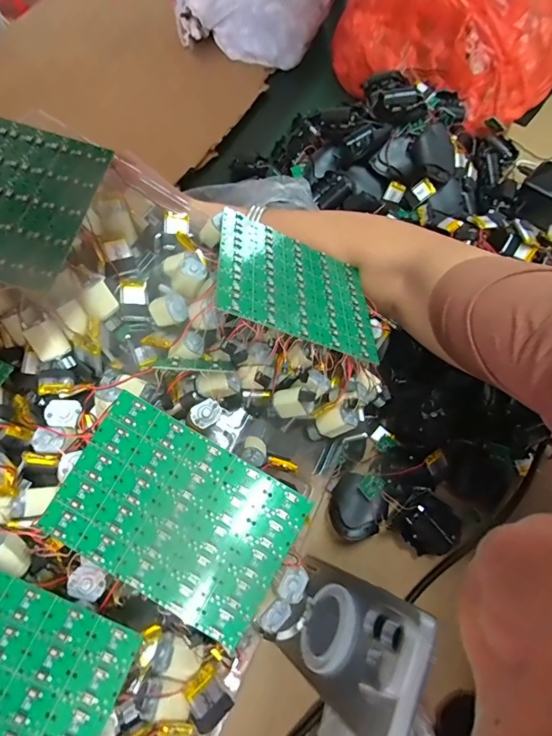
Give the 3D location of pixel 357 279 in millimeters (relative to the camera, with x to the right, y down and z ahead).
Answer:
(71, -77, 357)

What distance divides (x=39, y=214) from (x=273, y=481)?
23.6cm

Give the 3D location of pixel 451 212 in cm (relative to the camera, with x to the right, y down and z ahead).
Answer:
(21.4, -18.9, 50.0)

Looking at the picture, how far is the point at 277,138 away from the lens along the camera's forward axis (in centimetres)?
63.6

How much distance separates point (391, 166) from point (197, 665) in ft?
1.643

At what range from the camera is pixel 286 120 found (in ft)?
2.119

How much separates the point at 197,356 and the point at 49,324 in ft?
0.326

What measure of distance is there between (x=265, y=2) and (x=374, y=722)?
87.5 centimetres

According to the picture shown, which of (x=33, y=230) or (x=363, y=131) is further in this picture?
(x=363, y=131)

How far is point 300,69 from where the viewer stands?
2.350 ft

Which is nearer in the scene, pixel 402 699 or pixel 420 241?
pixel 402 699

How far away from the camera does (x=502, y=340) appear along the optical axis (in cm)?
26.6

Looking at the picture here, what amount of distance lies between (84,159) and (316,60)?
0.603 m

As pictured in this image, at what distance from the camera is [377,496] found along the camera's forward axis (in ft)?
1.252

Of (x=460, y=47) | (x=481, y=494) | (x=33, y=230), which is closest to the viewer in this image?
(x=33, y=230)

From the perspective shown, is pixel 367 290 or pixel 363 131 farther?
pixel 363 131

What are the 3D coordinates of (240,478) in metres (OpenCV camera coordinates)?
(-0.020, 0.064, 0.237)

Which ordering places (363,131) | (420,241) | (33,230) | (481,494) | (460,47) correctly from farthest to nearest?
(460,47) > (363,131) > (481,494) > (420,241) > (33,230)

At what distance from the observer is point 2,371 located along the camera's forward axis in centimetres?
24.5

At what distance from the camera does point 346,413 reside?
304 millimetres

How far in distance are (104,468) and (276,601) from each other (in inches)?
5.09

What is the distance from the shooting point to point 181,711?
0.230 meters

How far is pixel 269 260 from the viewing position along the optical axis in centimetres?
30.7
